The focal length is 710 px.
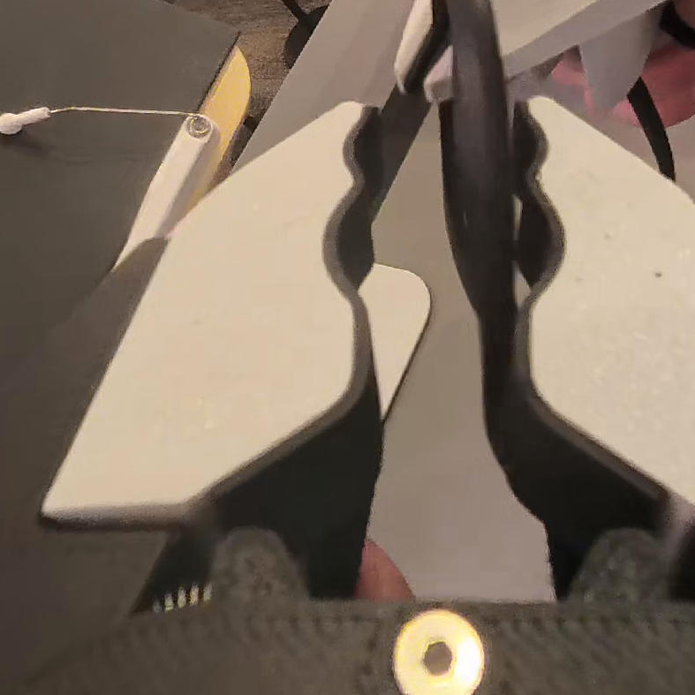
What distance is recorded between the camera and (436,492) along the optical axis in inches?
16.19

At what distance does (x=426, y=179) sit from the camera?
1.635 ft

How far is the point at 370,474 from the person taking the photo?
8.5cm

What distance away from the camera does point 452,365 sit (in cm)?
43.3

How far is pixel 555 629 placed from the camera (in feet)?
0.183

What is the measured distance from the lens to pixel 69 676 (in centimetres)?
5.8

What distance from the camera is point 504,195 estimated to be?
11.4cm
